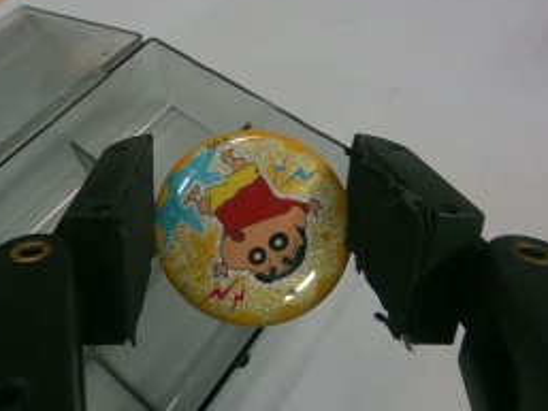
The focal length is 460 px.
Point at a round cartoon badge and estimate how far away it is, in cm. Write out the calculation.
Pixel: (250, 205)
Opposite edges: (252, 130), (252, 324)
Span in pixels = 324 - 130 = 194 px
Actual span ≈ 3.9 cm
Depth = focal length × actual span / span in pixels = 460 × 3.9 / 194 = 9.2 cm
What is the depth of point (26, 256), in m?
0.068
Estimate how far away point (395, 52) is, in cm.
27.9
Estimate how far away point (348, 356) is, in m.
0.186
